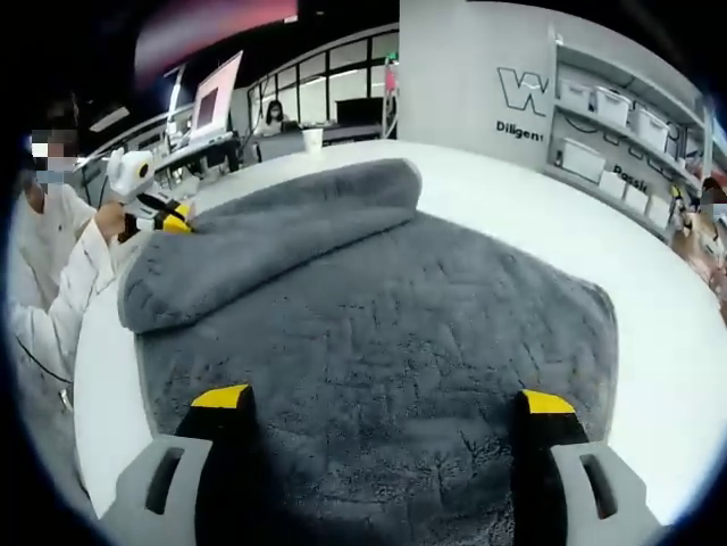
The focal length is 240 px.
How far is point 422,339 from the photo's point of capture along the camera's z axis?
141 millimetres

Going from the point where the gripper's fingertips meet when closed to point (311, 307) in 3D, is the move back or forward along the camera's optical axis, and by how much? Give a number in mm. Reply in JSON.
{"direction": "forward", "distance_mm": 33}

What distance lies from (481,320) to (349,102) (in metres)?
4.041

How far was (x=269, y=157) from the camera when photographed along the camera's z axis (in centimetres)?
240.8

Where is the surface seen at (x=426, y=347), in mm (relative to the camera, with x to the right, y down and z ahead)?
(29, 38, 137)

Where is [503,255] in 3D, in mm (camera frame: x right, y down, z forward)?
(124, -28, 213)

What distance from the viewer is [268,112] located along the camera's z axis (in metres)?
2.437

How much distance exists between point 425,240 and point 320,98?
4931 mm

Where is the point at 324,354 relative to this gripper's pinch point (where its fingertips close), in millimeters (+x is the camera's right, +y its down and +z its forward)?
(-42, -15, 5)

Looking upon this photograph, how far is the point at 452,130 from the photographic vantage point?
2.173m

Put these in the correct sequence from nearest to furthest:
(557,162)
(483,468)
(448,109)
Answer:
(483,468)
(557,162)
(448,109)

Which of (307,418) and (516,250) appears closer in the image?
(307,418)

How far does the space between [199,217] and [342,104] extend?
155.87 inches

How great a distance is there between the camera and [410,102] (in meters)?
2.174

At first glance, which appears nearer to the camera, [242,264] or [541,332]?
[541,332]

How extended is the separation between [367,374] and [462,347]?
0.059 metres

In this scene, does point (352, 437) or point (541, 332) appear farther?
point (541, 332)

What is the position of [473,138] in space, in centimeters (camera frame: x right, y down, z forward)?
(102.7, -156.5, 210.3)

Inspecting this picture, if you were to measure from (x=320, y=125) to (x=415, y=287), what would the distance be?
3037 millimetres

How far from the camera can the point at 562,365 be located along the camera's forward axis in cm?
11.7

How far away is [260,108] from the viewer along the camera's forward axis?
4618 mm

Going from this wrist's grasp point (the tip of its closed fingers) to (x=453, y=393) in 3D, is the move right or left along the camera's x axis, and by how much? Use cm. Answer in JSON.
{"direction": "right", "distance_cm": 2.9}

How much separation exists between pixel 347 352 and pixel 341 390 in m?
0.025

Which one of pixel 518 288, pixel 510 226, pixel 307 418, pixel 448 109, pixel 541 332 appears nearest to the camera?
pixel 307 418

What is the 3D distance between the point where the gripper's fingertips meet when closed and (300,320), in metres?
0.074

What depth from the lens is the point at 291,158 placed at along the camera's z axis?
67.1 cm

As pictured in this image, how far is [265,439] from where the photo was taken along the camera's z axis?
0.295 ft
